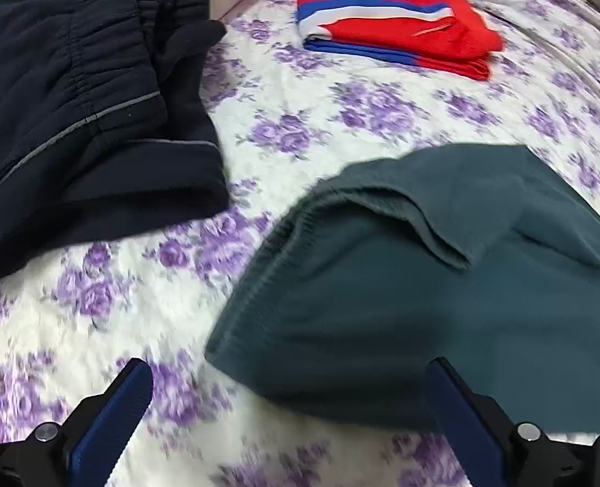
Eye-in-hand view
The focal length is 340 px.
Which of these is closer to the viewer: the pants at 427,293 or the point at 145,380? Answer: the point at 145,380
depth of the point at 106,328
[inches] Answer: 6.1 in
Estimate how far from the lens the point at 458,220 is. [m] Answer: 0.183 m
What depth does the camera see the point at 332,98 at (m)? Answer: 0.253 m
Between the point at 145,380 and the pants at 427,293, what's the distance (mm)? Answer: 152 mm
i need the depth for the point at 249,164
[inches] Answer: 8.5 in
